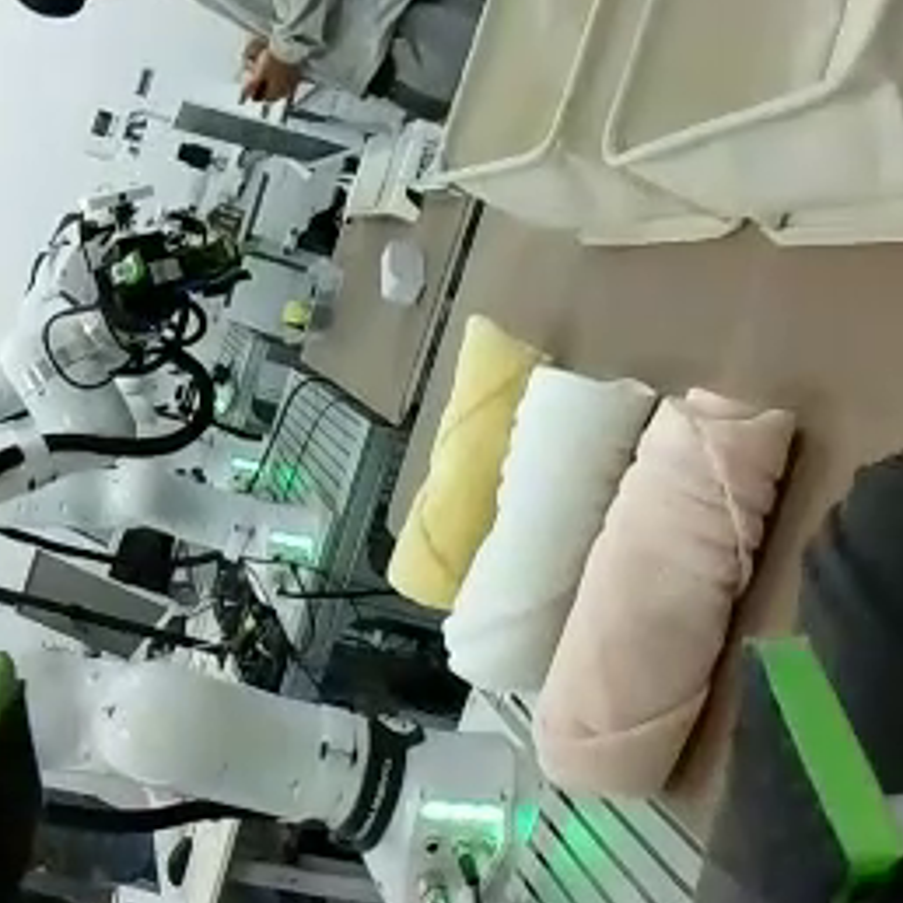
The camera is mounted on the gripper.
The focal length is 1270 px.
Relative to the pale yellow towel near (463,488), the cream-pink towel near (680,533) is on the right in the image.
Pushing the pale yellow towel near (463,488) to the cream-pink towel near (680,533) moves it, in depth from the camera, closer
